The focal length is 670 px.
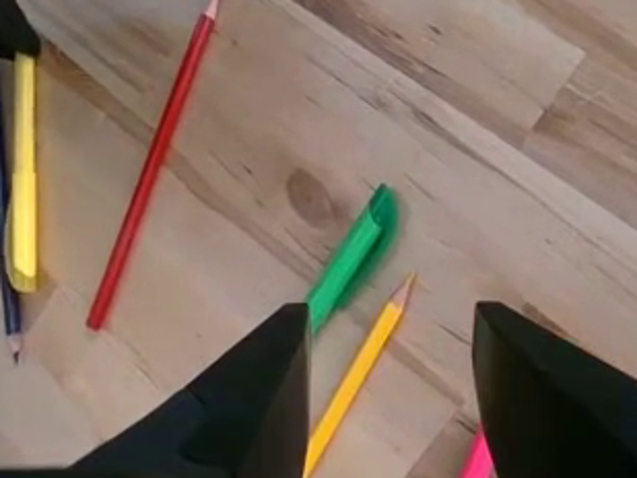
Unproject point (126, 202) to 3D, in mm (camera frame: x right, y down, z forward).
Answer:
(-93, -18, 327)

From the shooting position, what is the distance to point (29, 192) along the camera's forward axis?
345mm

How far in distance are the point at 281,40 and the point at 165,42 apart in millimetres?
64

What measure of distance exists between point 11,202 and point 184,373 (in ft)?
0.430

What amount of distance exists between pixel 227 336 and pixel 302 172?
0.263 ft

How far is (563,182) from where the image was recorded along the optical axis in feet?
0.808

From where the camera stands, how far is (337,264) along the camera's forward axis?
271mm

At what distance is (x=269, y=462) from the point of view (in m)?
0.072

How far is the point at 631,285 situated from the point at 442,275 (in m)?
0.068

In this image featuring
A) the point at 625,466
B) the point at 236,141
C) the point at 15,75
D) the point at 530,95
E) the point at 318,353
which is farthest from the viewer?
the point at 15,75

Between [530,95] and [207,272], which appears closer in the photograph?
[530,95]

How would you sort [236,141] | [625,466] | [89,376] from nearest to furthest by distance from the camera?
1. [625,466]
2. [236,141]
3. [89,376]

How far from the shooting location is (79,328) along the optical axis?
334 millimetres

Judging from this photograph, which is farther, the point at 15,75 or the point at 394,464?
the point at 15,75

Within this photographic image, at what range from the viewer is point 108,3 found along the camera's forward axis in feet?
1.121

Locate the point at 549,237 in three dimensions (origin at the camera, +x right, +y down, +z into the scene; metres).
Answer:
(0.086, 0.000, 0.247)

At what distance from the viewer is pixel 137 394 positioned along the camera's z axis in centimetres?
31.7

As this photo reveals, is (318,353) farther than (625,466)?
Yes

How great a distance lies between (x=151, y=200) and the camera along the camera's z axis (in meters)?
0.322

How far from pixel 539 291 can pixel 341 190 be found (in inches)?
3.53

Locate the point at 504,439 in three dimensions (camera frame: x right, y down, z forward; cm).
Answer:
(2.5, 2.8, 9.2)

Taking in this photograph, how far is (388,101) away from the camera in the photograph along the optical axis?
0.276 m

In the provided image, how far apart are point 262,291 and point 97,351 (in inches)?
3.72
